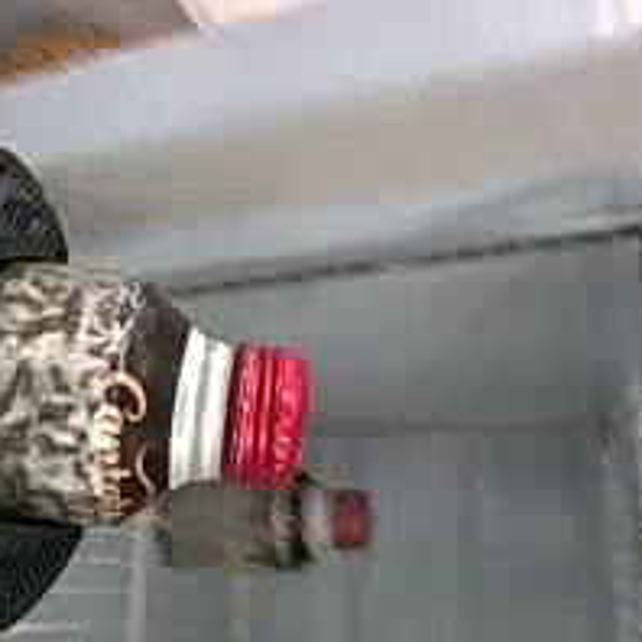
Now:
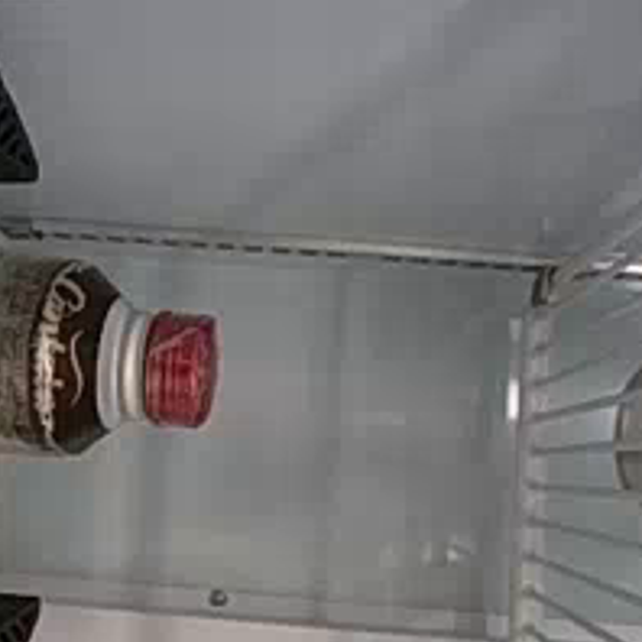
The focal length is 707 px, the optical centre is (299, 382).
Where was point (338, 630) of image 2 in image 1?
out of view
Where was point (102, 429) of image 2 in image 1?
[311, 559]
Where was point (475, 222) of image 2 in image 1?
[535, 400]
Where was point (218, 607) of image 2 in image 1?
out of view
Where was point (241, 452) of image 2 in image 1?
[411, 569]
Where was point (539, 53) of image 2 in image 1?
[504, 339]
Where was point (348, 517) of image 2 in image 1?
[493, 610]
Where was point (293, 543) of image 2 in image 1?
[455, 632]
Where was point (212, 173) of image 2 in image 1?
[360, 399]
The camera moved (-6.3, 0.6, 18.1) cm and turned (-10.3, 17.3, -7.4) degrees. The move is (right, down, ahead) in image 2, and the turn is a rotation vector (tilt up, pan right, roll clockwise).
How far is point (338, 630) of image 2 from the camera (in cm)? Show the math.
In image 1: out of view, so can't triangulate
Estimated depth: about 35.3 cm
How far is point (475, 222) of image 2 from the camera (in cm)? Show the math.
In image 1: (535, 400)
Lens distortion: small
Corrected for the turn = (535, 400) rotated by (10.3, -17.3, 7.4) degrees = (318, 289)
Parallax in x = 318 - 475 = -157 px
Pixels from centre = 318 - 299 = 19 px
Depth = (focal length * move right - pixels from centre * move ahead) / parallax = (707 * (-6.3) - 19 * 18.1) / (-157) = (-4454.1 - 343.9) / (-157) = -4798 / (-157) = 30.6 cm
